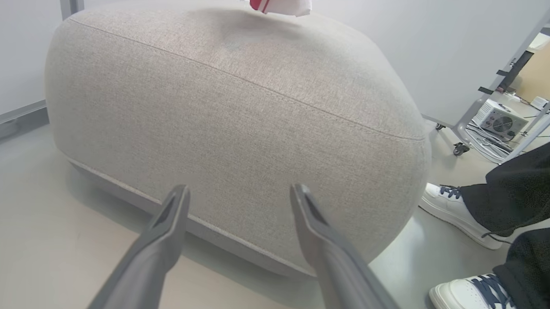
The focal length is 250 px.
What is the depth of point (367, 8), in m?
1.102
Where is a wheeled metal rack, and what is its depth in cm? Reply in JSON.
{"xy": [468, 117], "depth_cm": 121.5}
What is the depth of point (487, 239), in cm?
68.0
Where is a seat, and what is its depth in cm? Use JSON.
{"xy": [233, 96], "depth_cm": 28.1}
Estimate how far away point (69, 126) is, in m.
0.374
